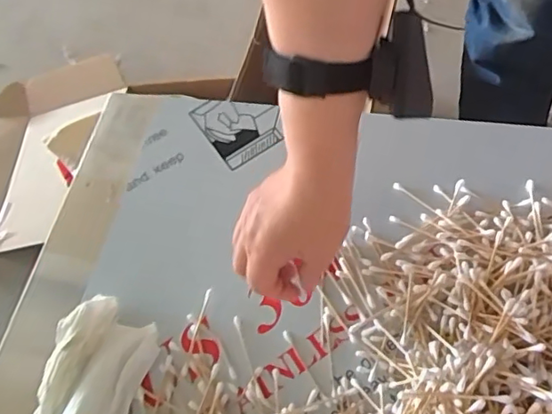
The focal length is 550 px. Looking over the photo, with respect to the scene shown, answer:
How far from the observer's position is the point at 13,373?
0.529 metres

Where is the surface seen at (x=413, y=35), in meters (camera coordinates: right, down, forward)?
(0.089, -0.110, 0.342)

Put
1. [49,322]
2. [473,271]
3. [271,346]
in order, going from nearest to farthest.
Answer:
[473,271] < [271,346] < [49,322]

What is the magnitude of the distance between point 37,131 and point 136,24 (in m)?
0.309

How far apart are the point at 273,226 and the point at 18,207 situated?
86.7 cm

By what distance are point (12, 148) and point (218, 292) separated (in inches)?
33.81

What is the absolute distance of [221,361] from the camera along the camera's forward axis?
0.478 m

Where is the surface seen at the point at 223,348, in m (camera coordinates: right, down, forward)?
(-0.040, 0.119, 0.487)

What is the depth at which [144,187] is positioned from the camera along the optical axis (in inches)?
22.47

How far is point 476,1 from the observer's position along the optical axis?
1.928 ft

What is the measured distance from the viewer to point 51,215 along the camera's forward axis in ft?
3.665

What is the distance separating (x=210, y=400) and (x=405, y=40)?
1.032 feet

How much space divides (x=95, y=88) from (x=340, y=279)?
0.878 metres

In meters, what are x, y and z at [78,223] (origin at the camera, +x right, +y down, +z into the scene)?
(-0.180, 0.015, 0.566)

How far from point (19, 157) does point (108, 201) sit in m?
0.713

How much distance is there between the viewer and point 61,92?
1225 millimetres

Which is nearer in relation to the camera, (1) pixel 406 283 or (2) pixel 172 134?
(1) pixel 406 283

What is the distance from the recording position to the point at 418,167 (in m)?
0.502

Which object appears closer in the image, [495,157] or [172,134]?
[495,157]

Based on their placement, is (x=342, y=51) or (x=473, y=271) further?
(x=473, y=271)

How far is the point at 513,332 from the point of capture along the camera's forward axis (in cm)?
39.4

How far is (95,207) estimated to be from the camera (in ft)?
1.865

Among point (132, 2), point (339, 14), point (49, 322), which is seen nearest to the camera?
point (339, 14)
